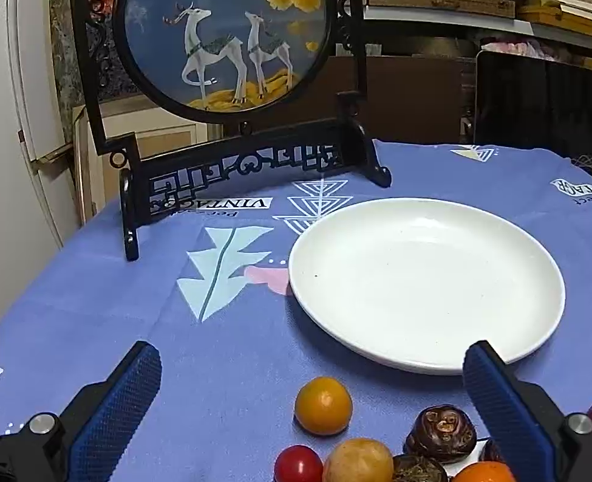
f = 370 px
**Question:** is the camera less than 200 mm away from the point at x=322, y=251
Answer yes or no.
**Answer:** no

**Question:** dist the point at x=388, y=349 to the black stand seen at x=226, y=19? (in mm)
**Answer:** 429

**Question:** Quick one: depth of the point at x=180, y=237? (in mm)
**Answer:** 455

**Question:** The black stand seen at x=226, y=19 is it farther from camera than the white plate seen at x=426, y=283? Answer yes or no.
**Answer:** yes

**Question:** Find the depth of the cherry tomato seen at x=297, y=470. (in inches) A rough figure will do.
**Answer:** 7

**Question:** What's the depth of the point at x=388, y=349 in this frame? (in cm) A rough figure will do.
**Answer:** 27

